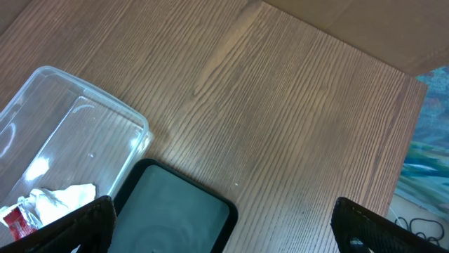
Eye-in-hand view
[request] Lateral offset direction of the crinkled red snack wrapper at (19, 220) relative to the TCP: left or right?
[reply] Looks like left.
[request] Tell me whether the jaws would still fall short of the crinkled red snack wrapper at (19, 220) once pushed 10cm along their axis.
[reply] yep
